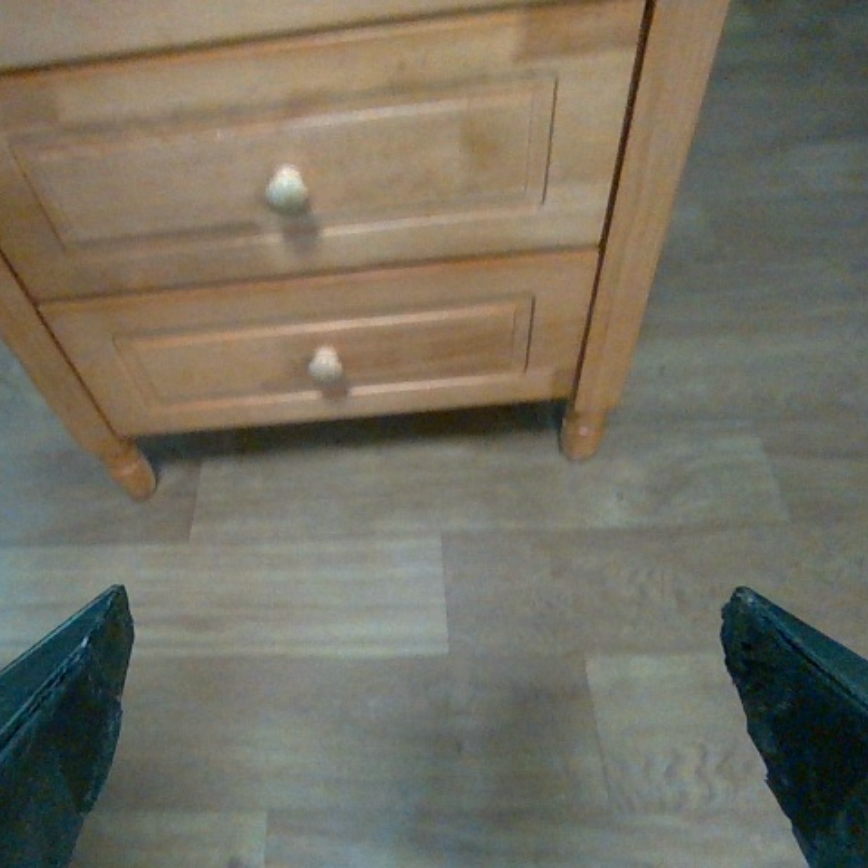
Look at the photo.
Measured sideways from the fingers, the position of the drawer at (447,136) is 4 centimetres right.
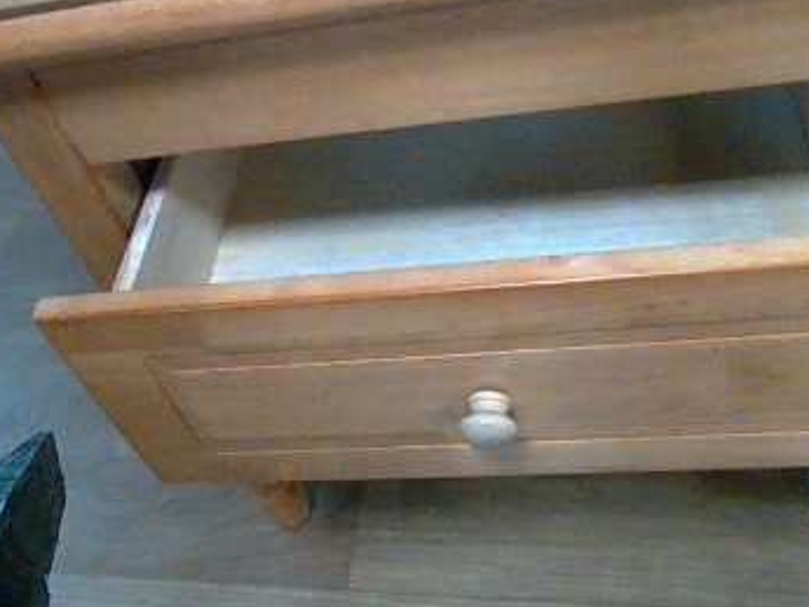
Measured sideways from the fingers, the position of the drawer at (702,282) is 11 centimetres right.
